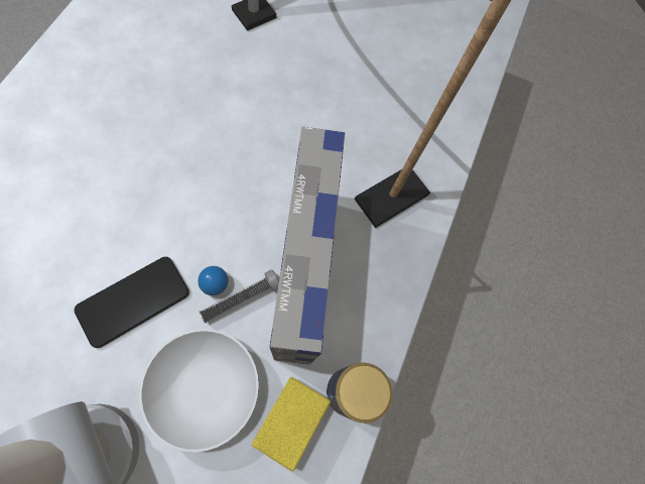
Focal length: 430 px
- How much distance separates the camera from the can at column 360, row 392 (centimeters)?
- About 49.3 cm
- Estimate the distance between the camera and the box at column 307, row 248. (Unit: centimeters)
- About 45.8 cm
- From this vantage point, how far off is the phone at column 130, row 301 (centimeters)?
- About 61.5 cm
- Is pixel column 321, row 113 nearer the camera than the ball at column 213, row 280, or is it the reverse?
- The ball at column 213, row 280
